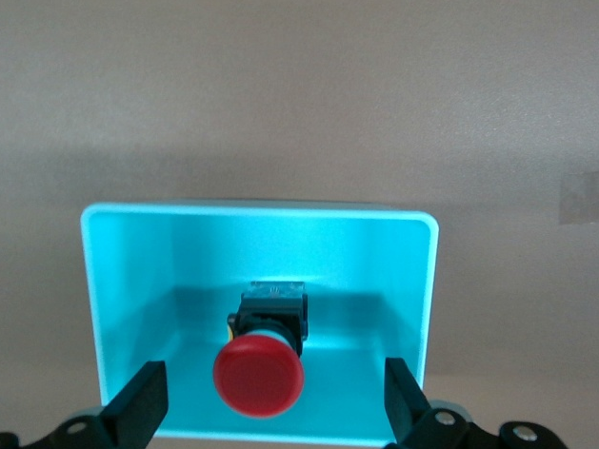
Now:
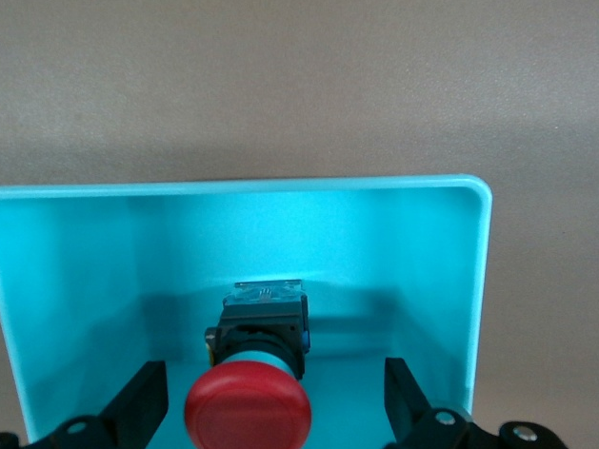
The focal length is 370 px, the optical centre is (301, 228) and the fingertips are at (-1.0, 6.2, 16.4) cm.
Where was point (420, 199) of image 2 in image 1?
[391, 227]
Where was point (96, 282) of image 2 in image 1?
[146, 274]
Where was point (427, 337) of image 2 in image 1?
[397, 331]
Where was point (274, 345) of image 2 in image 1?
[280, 328]
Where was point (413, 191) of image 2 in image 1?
[386, 221]
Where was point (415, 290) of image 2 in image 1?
[392, 297]
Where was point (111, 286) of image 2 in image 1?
[156, 278]
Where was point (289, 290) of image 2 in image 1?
[294, 289]
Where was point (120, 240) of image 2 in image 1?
[163, 244]
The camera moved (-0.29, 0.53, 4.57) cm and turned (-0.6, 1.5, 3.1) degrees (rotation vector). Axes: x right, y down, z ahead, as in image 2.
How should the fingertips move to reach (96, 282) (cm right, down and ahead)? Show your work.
Match in image 1: (146, 274)
Lens distortion: small
Corrected for the turn = (146, 274) rotated by (0.6, -1.5, -3.1) degrees = (137, 279)
Parallax in x = 137 − 96 = 41 px
Pixels from centre = 137 − 301 = -164 px
Depth = (focal length × move right − pixels from centre × move ahead) ÷ parallax = (370 × (-0.29) − (-164) × 4.57) ÷ 41 = (-107.3 − (-749.48)) ÷ 41 = 642.18 ÷ 41 = 15.7 cm
Right of the camera = (x − centre x) × depth ÷ focal length = (96 − 301) × 15.7 ÷ 370 = -8.7 cm
Down from the camera = (y − centre y) × depth ÷ focal length = (282 − 228) × 15.7 ÷ 370 = 2.3 cm
Offset = (right, down, depth) − fingertips = (-8.7, 2.3, 15.7) − (-1.0, 6.2, 16.4) = (-7.7, -3.9, -0.7) cm
Is that point where the fingertips would close? no
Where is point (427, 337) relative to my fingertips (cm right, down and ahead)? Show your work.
Match in image 1: (397, 331)
Lens distortion: small
Corrected for the turn = (397, 331) rotated by (0.6, -1.5, -3.1) degrees = (392, 321)
Parallax in x = 392 − 427 = -35 px
Pixels from centre = 392 − 301 = 91 px
Depth = (focal length × move right − pixels from centre × move ahead) ÷ parallax = (370 × (-0.29) − 91 × 4.57) ÷ (-35) = (-107.3 − 415.87) ÷ (-35) = -523.17 ÷ (-35) = 14.9 cm
Right of the camera = (x − centre x) × depth ÷ focal length = (427 − 301) × 14.9 ÷ 370 = 5.1 cm
Down from the camera = (y − centre y) × depth ÷ focal length = (337 − 228) × 14.9 ÷ 370 = 4.4 cm
Offset = (right, down, depth) − fingertips = (5.1, 4.4, 14.9) − (-1.0, 6.2, 16.4) = (6.1, -1.8, -1.5) cm
Is that point where the fingertips would close? no
